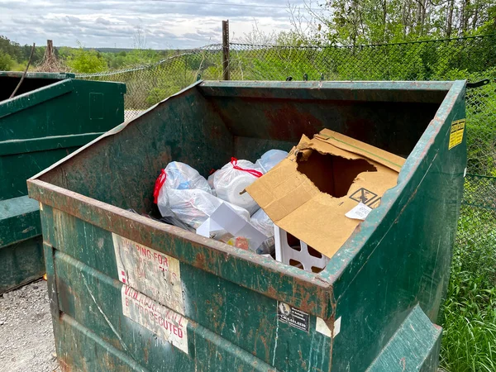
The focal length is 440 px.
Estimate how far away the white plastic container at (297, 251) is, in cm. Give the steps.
Opposite edges: (273, 227), (328, 262)
Real size ≈ 26.7 cm
Size in pixels = √((328 − 273)² + (262 − 227)²) = 65 px
Depth = focal length × real size / size in pixels = 440 × 26.7 / 65 = 180.7 cm
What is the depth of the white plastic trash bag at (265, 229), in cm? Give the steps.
Opposite edges: (260, 208), (271, 255)
Real size ≈ 24.2 cm
Size in pixels = √((271 − 260)² + (255 − 208)²) = 48 px
Depth = focal length × real size / size in pixels = 440 × 24.2 / 48 = 221.8 cm
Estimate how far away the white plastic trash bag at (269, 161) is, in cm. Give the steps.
Opposite edges: (261, 170), (285, 151)
Real size ≈ 18.9 cm
Size in pixels = √((285 − 261)² + (170 − 151)²) = 31 px
Depth = focal length × real size / size in pixels = 440 × 18.9 / 31 = 268.3 cm
